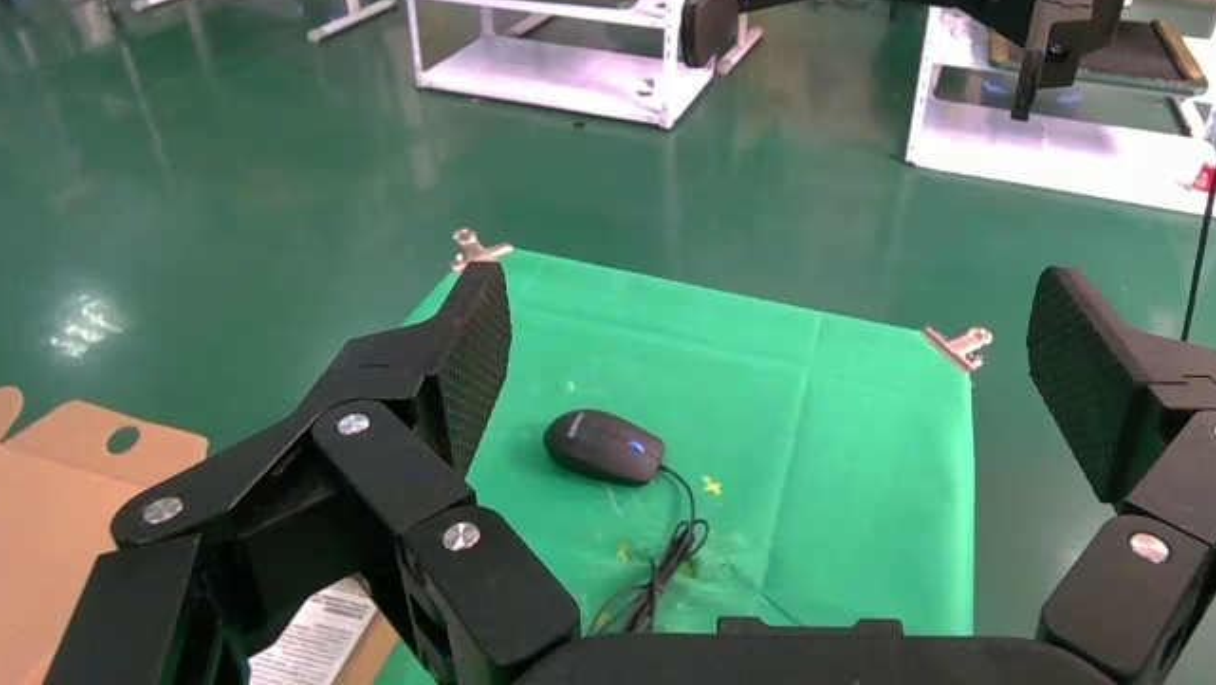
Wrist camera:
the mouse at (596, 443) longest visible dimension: 10.3cm.
